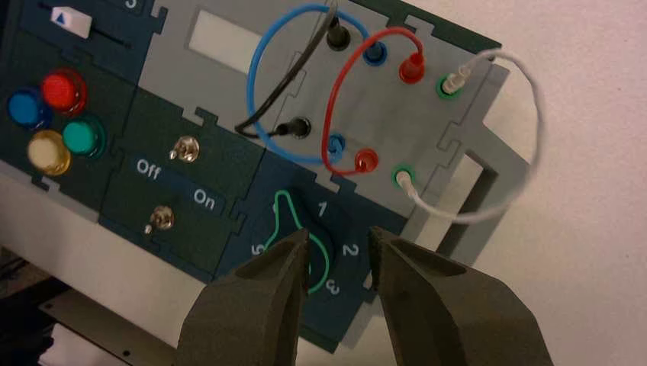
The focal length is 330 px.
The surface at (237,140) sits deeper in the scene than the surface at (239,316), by 13.8 cm.
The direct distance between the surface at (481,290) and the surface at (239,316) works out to 5.8 cm.
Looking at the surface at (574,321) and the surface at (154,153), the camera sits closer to the surface at (154,153).
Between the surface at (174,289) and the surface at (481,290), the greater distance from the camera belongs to the surface at (174,289).
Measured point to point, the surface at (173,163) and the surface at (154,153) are 1.6 cm apart.
